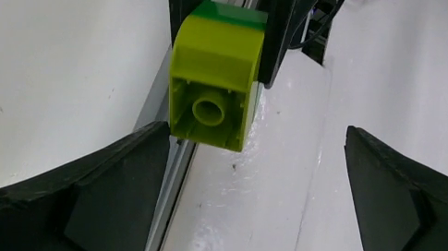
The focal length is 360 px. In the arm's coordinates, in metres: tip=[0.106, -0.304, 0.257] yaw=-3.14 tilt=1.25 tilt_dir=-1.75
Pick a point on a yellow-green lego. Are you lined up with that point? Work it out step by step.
Yellow-green lego: at (219, 41)
Going straight down, the gripper lands at: (252, 133)
Error right in the image ~ -0.023 m
Error up in the image ~ 0.029 m
Image right, in the arm's axes = (cos(yaw), sin(yaw)) = (cos(-3.14), sin(-3.14)) = (-1.000, -0.002)
Image up, in the arm's axes = (-sin(yaw), cos(yaw)) = (0.002, -1.000)
Move = error right * image right + error up * image up = -0.023 * (-1.000, -0.002) + 0.029 * (0.002, -1.000) = (0.023, -0.029) m
Goal = tip + move = (0.106, -0.304) + (0.023, -0.029) = (0.129, -0.333) m
Length of the move = sqrt(0.023**2 + (-0.029)**2) = 0.037 m
Lined up (within 0.02 m)? 0.037 >= 0.02, so no
